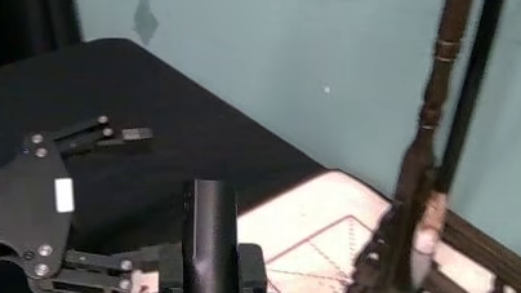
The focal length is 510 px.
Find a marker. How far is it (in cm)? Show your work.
Location: (212, 235)
Edge pixels: (183, 272), (237, 272)
Span in the image = 237 - 183 = 54 px
Actual span ≈ 1.7 cm
Distance = focal length · actual span / span in the image = 510 · 1.7 / 54 = 16.1 cm
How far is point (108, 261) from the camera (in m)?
0.26
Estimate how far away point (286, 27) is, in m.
0.48
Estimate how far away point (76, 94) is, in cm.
63.6
